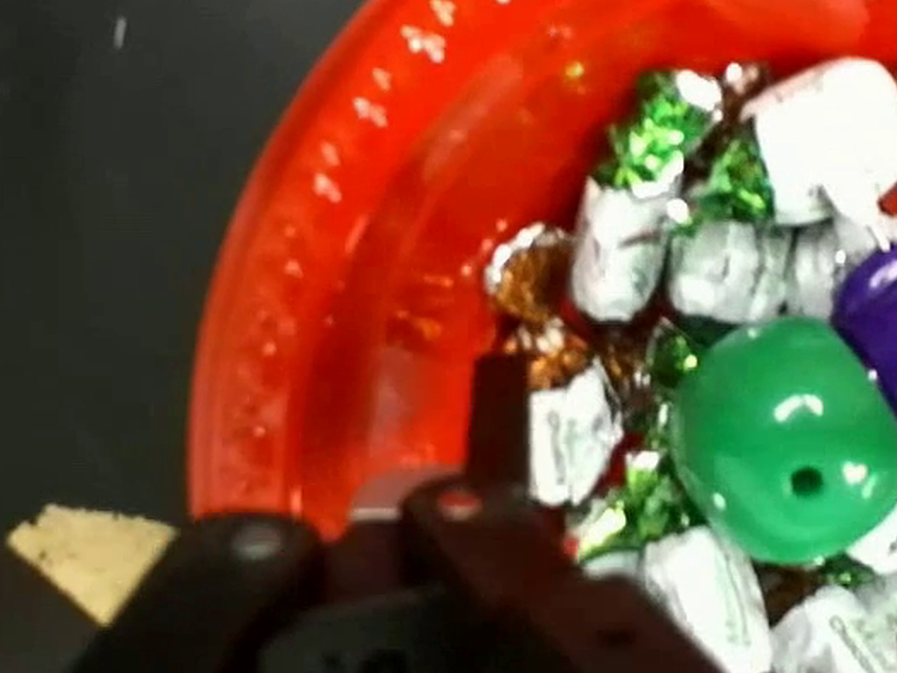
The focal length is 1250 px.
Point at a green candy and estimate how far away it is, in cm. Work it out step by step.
Pixel: (785, 431)
Opposite edges: (718, 344), (851, 543)
Size in the image = √((851 − 718)² + (543 − 344)²) = 239 px
Physical size ≈ 3.3 cm
Distance = focal length × physical size / size in the image = 1250 × 3.3 / 239 = 17.3 cm
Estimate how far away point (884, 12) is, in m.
0.174
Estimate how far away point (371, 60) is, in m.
0.149
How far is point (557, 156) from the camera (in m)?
0.180
